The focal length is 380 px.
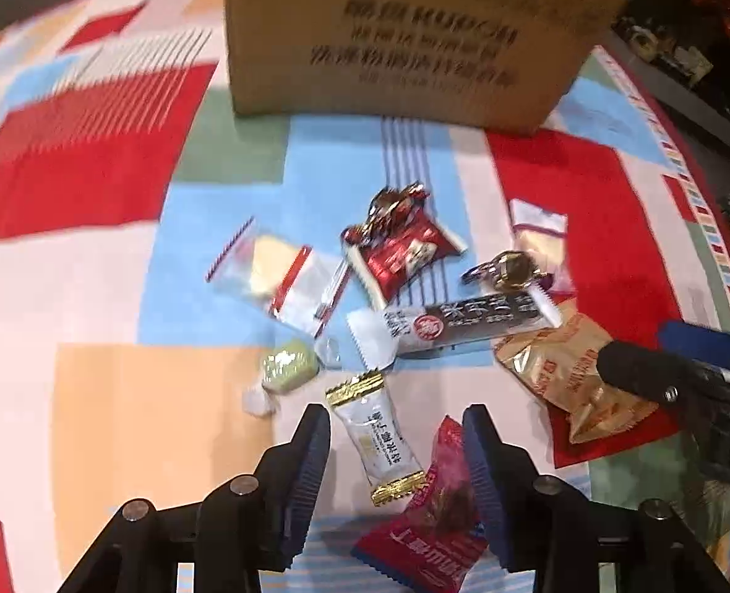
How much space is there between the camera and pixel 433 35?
184 millimetres

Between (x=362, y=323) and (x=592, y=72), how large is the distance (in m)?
0.473

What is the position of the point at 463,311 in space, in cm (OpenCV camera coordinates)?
(4.8, 0.7, 18.2)

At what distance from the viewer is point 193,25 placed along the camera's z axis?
0.293 m

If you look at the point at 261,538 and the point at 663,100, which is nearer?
the point at 261,538

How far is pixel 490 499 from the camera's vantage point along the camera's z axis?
7.9 cm

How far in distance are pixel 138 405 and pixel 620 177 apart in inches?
15.70

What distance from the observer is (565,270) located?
213 millimetres

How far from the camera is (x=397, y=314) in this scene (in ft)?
0.590

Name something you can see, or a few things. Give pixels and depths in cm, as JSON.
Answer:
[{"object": "white candy", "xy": [375, 442], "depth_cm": 16.1}, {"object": "red wrapper", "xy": [400, 255], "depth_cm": 18.6}, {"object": "green candy", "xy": [289, 366], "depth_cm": 16.6}, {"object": "red packet", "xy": [432, 527], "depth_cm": 13.2}, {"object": "dark bar", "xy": [462, 323], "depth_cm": 17.7}, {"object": "cardboard box", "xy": [400, 21], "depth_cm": 17.4}]

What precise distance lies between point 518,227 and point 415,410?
0.131 meters

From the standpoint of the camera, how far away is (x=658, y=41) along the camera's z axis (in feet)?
4.525

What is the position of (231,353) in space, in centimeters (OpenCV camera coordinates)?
(-6.4, 2.6, 17.3)

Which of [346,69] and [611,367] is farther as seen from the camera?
[346,69]

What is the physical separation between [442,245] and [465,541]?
14.5 centimetres

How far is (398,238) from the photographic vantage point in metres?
0.190

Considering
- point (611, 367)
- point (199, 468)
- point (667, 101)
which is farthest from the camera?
point (667, 101)

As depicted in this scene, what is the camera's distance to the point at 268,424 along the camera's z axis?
163mm
